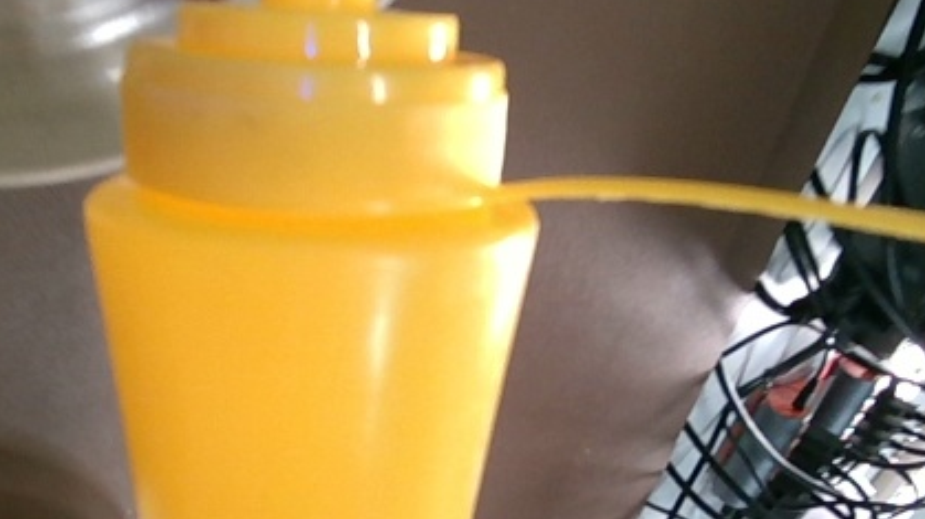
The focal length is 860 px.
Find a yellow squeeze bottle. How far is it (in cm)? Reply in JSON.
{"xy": [310, 250], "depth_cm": 7.3}
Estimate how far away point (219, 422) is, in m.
0.083
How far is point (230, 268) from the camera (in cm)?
7.4
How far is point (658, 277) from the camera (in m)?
0.385
